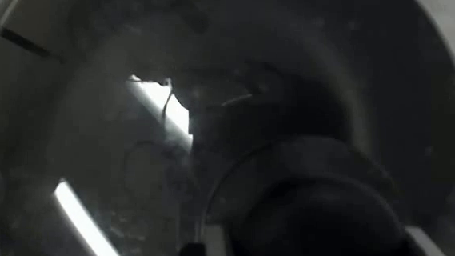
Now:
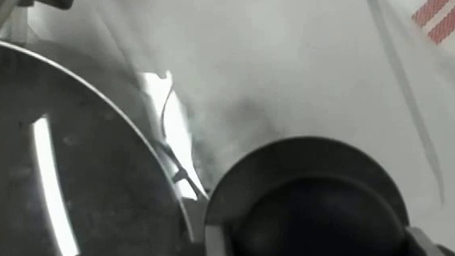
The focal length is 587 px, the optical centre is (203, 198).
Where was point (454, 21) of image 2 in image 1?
out of view
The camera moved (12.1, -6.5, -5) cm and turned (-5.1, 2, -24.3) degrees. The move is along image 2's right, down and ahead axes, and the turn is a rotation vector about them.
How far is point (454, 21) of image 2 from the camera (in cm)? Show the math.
Same point in image 1: out of view, so can't triangulate
Depth by eye ≈ 35.0 cm
